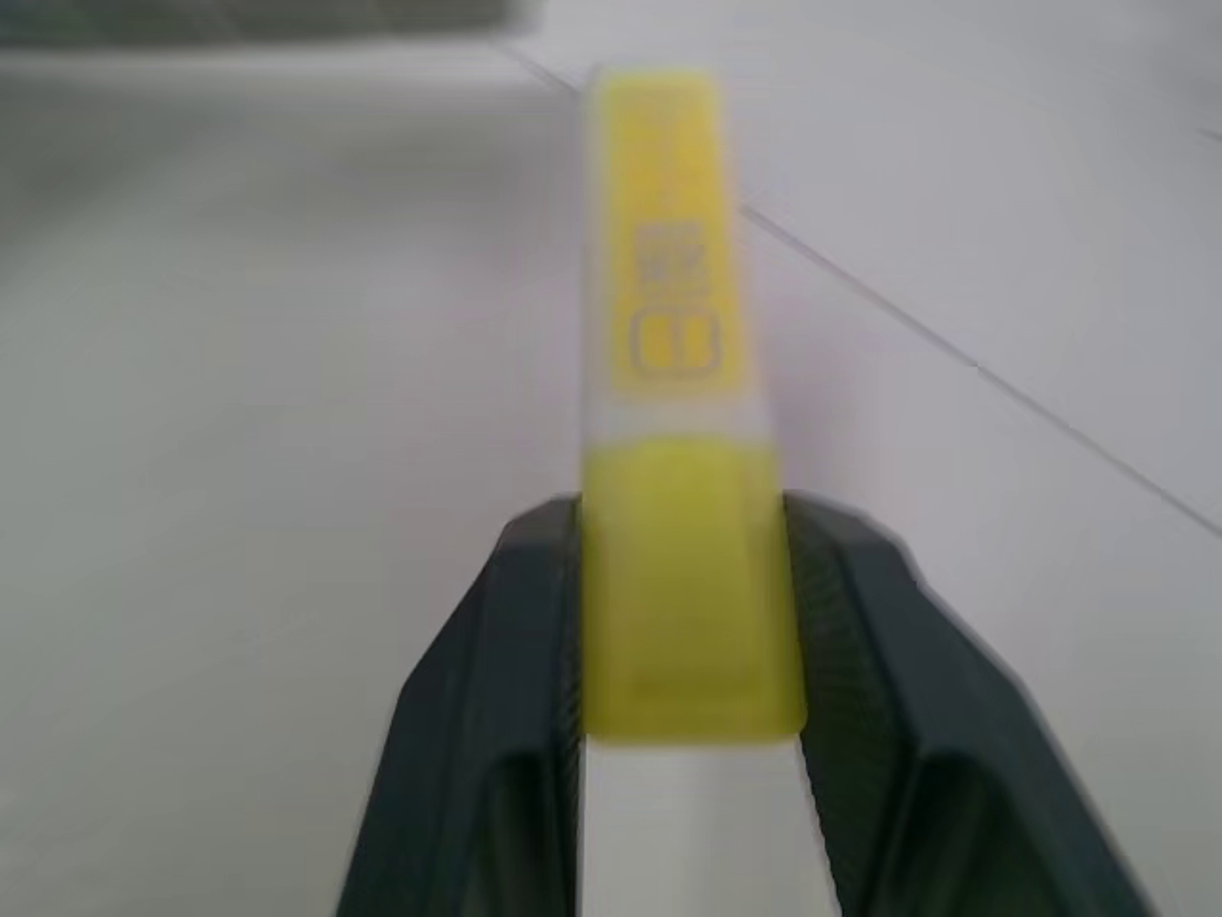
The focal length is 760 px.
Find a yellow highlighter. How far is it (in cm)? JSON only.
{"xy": [690, 631], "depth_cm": 8.1}
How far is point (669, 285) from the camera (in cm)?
10.4
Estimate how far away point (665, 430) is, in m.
0.09
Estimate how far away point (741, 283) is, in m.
0.11
